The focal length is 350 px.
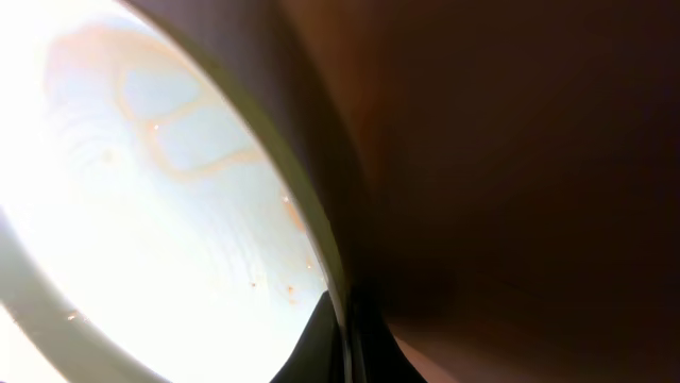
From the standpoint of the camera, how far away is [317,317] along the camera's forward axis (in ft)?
0.25

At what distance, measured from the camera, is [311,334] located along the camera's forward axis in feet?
0.22

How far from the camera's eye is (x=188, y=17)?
0.10m

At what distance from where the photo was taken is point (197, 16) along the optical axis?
3.85 inches

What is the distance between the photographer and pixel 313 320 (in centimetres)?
7.4

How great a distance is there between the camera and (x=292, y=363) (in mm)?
59

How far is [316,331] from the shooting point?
69 millimetres

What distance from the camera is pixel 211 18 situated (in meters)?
0.10
